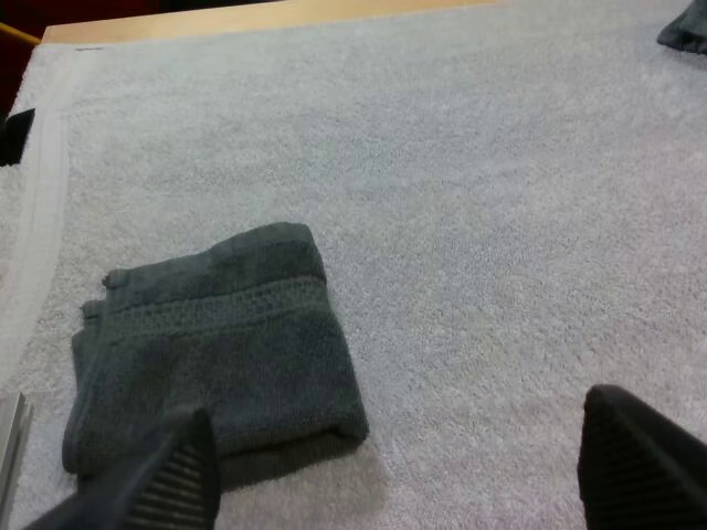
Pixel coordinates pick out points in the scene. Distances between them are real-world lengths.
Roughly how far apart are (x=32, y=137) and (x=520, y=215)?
0.386 metres

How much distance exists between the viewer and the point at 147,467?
0.268 ft

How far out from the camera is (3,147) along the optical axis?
21.02 inches

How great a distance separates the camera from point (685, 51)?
574 millimetres

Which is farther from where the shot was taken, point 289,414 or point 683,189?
point 683,189

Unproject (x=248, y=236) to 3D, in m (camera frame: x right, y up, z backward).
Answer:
(-0.068, 0.023, -0.385)

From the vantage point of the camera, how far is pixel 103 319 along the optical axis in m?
0.367

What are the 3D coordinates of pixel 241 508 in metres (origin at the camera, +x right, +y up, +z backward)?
(-0.062, -0.113, -0.330)

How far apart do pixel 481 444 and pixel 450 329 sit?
0.074 meters

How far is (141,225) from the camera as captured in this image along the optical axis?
468 millimetres

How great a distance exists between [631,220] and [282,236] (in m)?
0.232

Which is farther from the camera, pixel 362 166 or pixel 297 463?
pixel 362 166

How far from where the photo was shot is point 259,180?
495mm

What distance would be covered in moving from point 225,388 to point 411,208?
0.652 feet

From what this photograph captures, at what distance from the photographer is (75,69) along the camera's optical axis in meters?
0.604

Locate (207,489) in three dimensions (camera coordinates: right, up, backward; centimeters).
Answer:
(-2.4, -3.1, -10.0)

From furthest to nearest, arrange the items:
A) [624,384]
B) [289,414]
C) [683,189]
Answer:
[683,189], [624,384], [289,414]

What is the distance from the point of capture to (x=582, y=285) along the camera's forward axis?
1.352 feet

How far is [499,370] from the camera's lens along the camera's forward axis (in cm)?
37.5

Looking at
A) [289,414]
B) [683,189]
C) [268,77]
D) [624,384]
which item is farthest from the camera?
[268,77]

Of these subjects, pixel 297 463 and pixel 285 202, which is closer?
pixel 297 463

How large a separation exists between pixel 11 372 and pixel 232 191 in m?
0.186

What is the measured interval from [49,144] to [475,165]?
33.3 cm
